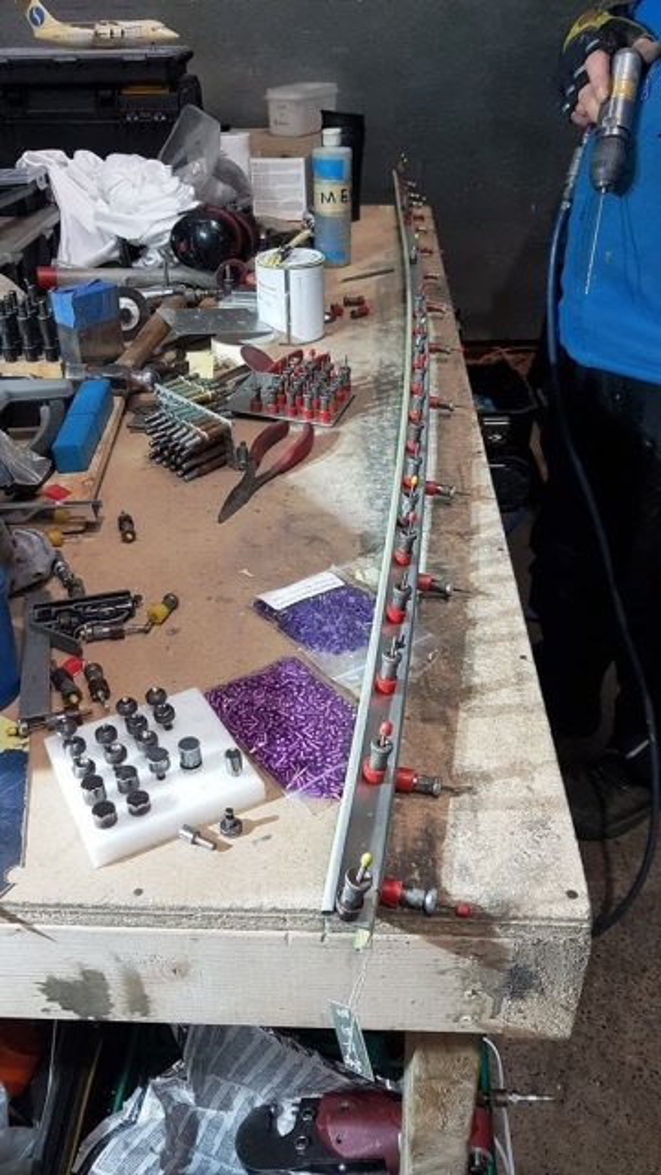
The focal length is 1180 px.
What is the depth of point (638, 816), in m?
1.699
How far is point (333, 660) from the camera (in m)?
0.948
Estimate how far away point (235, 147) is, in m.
2.160
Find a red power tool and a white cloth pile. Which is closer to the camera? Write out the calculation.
Red power tool: at (325, 1135), depth ≈ 91.8 cm
White cloth pile: at (111, 202), depth ≈ 191.7 cm
Depths: 91.8 < 191.7
Answer: red power tool
